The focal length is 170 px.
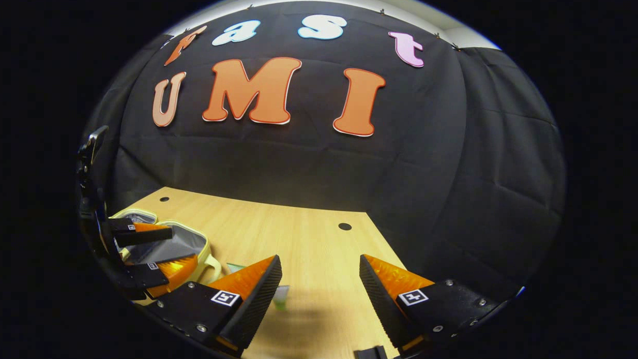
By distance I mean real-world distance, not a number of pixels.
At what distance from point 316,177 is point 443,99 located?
2.330 feet

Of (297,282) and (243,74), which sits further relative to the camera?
(243,74)

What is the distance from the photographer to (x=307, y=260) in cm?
39.5

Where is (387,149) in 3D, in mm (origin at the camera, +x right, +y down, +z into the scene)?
(262, -133, 591)

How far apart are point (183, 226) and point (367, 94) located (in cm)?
75.3

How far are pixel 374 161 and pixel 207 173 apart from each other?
686mm

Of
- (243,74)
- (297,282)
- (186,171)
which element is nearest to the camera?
(297,282)

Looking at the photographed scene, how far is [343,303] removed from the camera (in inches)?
10.32

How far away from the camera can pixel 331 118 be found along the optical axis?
1.780 ft

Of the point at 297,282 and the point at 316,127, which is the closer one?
the point at 297,282

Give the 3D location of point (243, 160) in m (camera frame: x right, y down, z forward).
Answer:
(-0.286, -0.085, 0.583)

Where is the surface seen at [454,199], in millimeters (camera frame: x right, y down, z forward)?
(610, 98, 561)

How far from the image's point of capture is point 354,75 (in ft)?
1.579

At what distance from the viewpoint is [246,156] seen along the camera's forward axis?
580 millimetres

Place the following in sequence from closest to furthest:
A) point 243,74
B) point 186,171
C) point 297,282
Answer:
point 297,282 < point 243,74 < point 186,171

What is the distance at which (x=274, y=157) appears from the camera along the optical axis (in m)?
0.588

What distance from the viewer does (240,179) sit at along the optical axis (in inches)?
24.09

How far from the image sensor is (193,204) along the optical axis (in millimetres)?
545

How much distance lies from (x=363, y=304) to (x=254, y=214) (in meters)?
0.494

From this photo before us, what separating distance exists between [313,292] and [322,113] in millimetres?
597

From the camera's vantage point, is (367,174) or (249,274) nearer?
(249,274)

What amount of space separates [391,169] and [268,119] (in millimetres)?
515

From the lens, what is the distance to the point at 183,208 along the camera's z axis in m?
0.490
